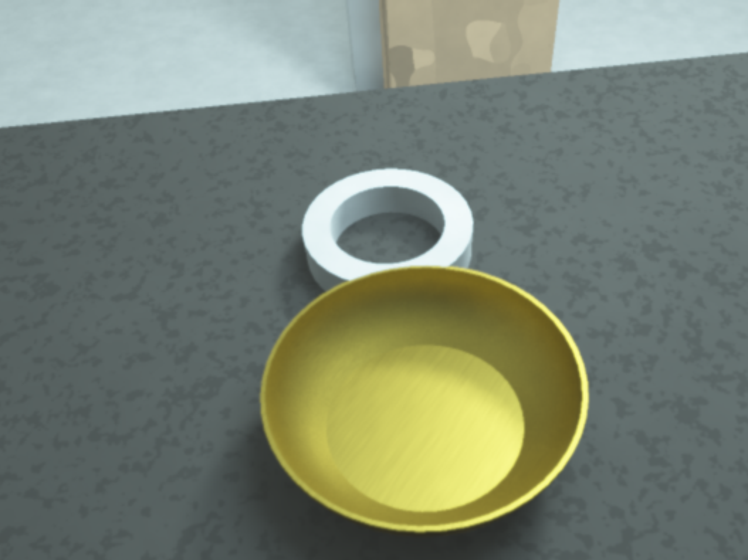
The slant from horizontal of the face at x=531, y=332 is 59°.
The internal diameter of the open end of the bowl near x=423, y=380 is 16.3 centimeters.
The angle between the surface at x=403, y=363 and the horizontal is 0°.
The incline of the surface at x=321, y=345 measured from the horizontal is 52°.
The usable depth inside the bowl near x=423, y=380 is 3.9 centimeters.
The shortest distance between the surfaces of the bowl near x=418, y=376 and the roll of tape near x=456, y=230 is 1.3 centimeters.
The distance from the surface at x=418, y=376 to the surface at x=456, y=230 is 10.9 centimeters.
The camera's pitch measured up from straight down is 44°.
